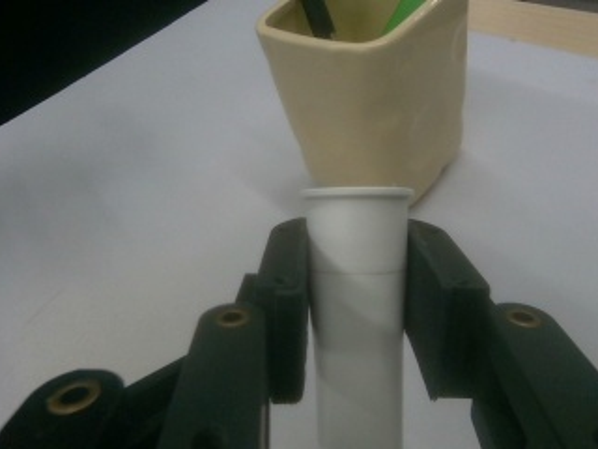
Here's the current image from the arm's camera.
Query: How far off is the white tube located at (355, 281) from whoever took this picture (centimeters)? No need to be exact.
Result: 8 centimeters
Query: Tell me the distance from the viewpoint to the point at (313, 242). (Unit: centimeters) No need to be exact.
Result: 8 centimeters
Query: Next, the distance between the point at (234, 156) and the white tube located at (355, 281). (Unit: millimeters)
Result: 261 millimeters
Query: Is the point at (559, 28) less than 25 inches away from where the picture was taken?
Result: yes
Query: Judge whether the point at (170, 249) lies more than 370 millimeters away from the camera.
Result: no
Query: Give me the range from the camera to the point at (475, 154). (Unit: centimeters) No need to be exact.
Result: 26 centimeters
